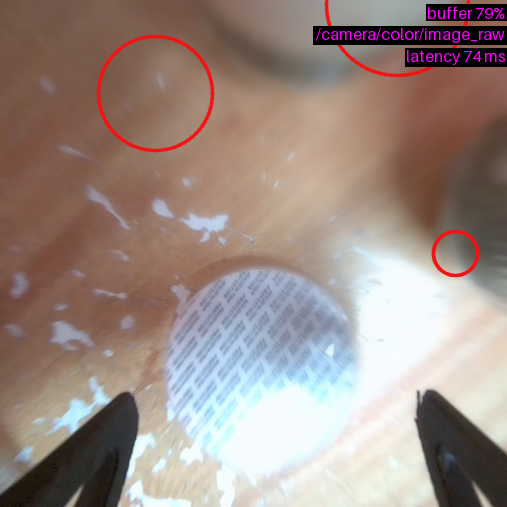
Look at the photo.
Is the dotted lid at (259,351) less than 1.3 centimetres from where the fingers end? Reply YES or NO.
NO
